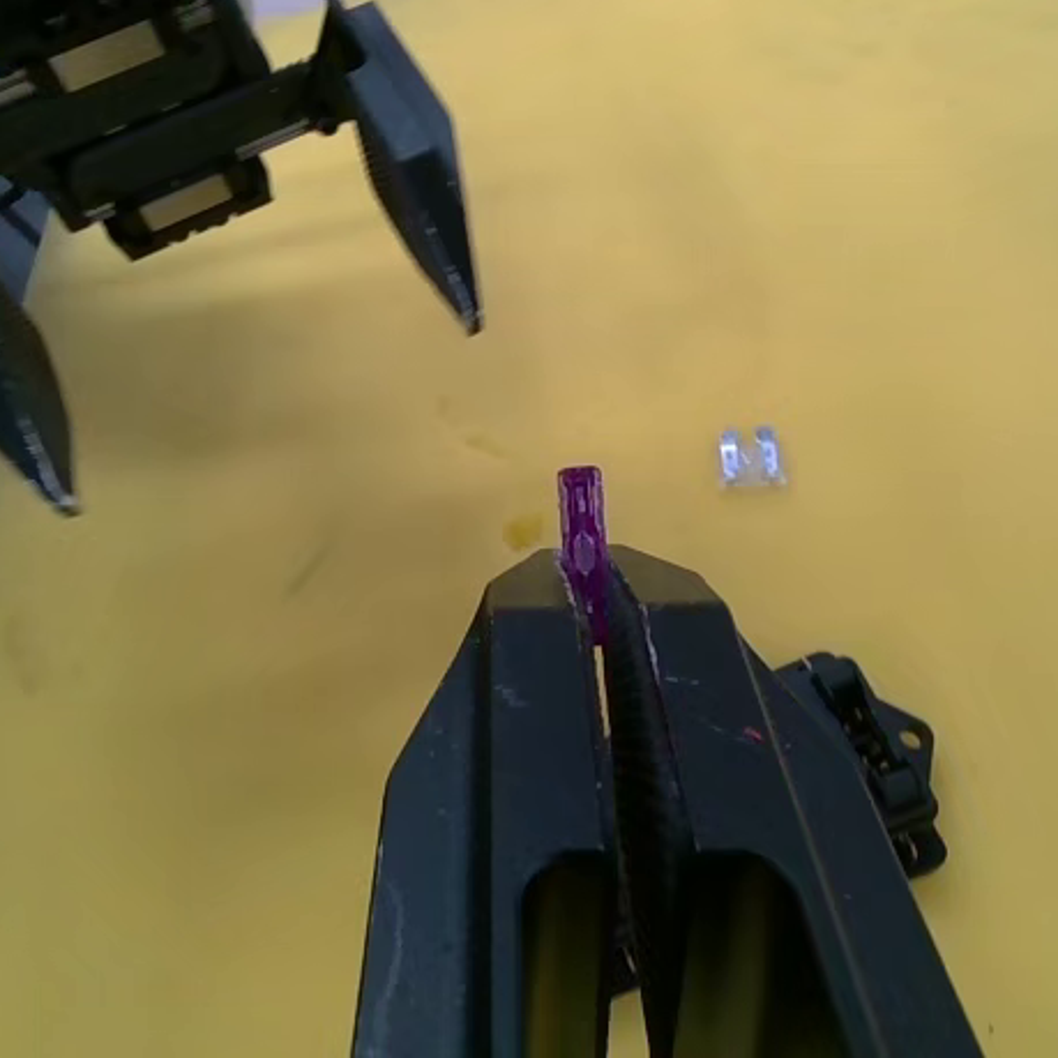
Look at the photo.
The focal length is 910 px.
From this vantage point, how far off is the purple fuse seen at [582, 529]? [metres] ~0.100 metres
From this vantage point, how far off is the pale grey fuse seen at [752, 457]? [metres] ~0.256 metres
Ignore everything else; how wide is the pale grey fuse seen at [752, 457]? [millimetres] ~17 millimetres
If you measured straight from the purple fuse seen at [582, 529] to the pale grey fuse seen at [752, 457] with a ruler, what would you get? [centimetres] ~16.8 centimetres
